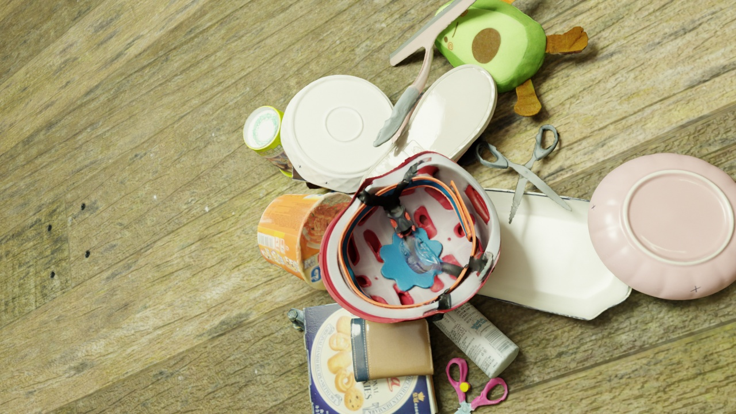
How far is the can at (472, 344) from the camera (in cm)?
75.3
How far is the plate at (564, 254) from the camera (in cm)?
74.6
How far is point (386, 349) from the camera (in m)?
0.74
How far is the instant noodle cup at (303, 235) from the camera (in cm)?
83.2
